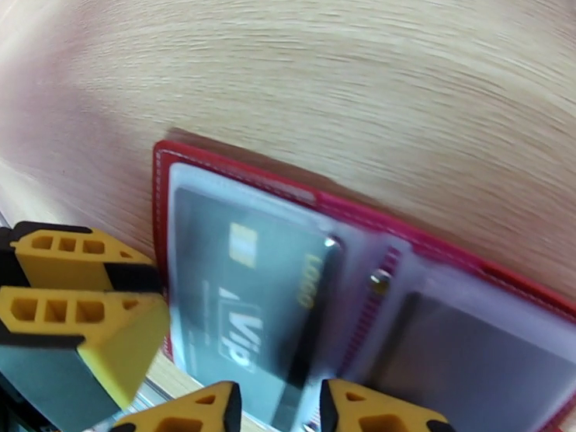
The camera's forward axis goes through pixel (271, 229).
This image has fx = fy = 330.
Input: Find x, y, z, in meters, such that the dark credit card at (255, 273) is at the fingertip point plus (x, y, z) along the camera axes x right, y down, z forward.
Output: -0.008, -0.037, 0.004
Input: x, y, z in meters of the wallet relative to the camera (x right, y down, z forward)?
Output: 0.006, 0.015, 0.088
